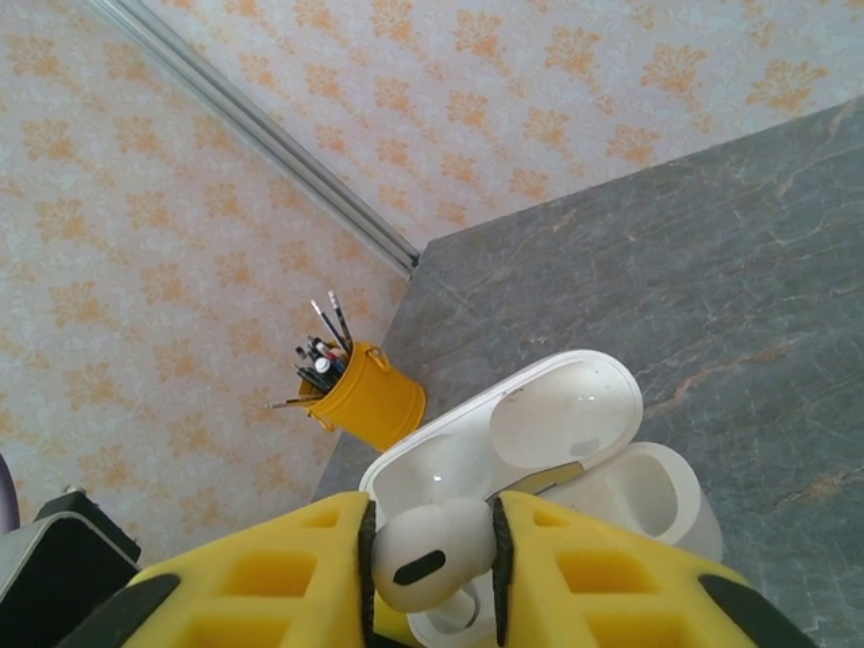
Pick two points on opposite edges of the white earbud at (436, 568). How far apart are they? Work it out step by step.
Actual span ≈ 1.5 cm
Opposite edges: (424, 507), (444, 602)
Span in the image = √((444 - 424)² + (602 - 507)²) = 97 px
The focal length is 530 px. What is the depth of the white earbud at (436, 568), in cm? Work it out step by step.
Distance from the camera = focal length × actual span / span in the image = 530 × 1.5 / 97 = 8.2 cm
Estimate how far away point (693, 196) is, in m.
0.511
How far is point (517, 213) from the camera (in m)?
0.718
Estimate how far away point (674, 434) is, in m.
0.389
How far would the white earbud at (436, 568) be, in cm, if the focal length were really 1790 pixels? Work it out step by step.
Distance from the camera = focal length × actual span / span in the image = 1790 × 1.5 / 97 = 27.7 cm
